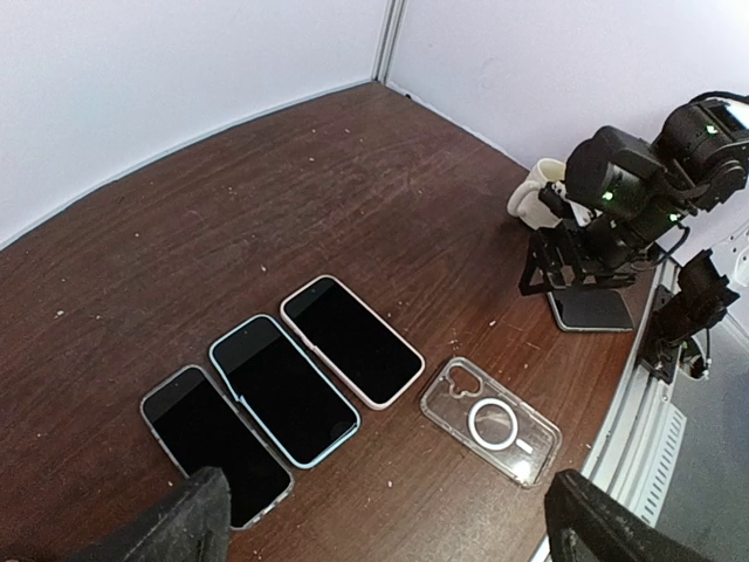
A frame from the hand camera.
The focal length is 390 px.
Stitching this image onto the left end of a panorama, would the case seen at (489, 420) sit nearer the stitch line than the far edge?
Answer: Yes
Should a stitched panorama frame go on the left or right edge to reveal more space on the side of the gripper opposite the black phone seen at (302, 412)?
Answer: Right
